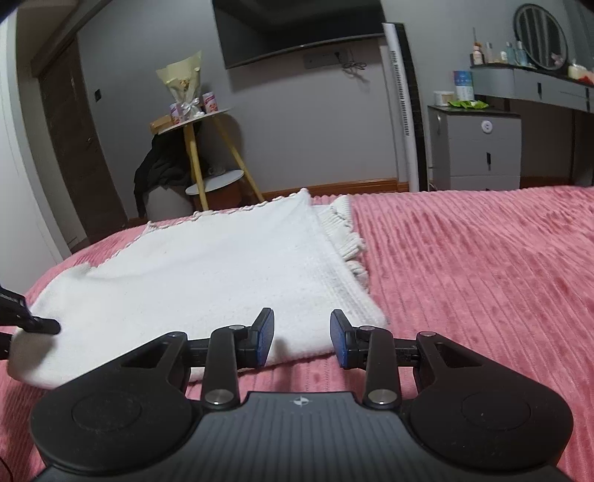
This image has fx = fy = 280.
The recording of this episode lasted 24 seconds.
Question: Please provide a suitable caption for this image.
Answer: A robotic gripper faces a white knitted item laid on a bed.

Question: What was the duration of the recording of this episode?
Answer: The recording lasted 24 seconds.

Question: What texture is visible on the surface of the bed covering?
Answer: The bed covering has a ribbed texture of raised lines.

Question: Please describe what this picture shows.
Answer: A white knitted item lies on a pink-covered bed in a grey-walled room, with black gripper jaws in the foreground and furniture and a wall-mounted screen in the background.

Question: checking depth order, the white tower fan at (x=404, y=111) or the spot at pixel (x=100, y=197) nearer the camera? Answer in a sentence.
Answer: Between the white tower fan at (x=404, y=111) and the spot at pixel (x=100, y=197), the lens is nearest to the white tower fan at (x=404, y=111).

